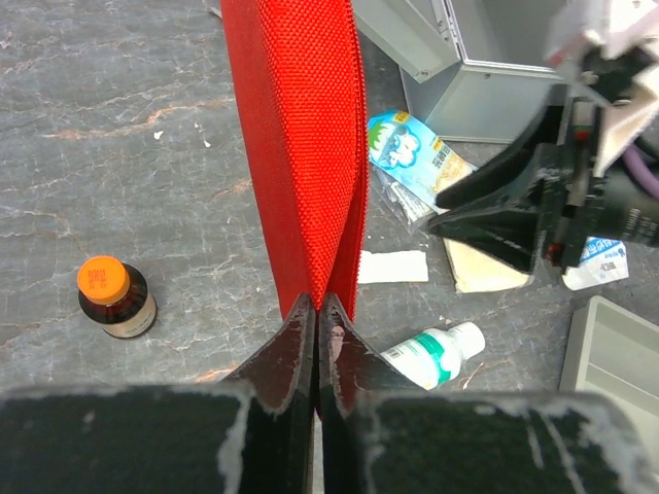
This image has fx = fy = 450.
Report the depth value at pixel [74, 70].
roughly 17.2 in

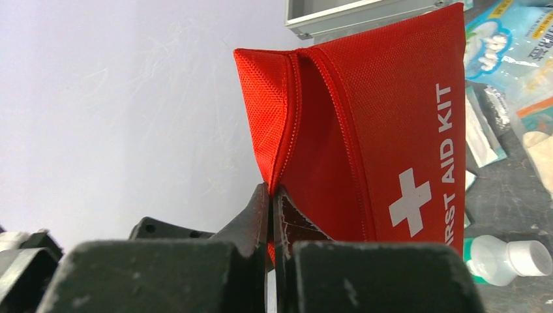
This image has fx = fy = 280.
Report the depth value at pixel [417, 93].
roughly 5.5 in

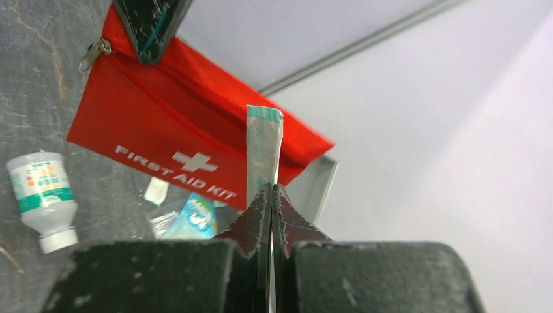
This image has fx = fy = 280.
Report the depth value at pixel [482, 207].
roughly 22.2 in

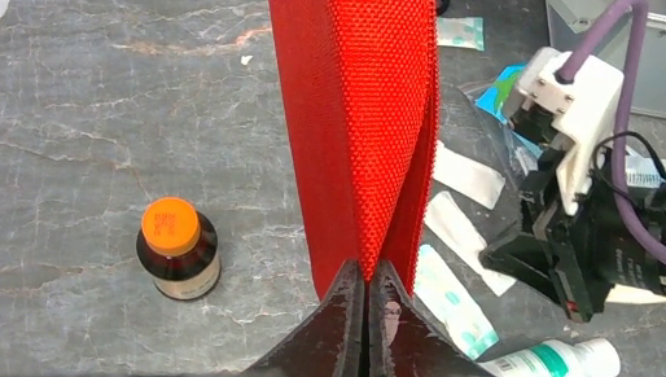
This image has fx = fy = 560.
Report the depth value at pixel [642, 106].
roughly 19.2 in

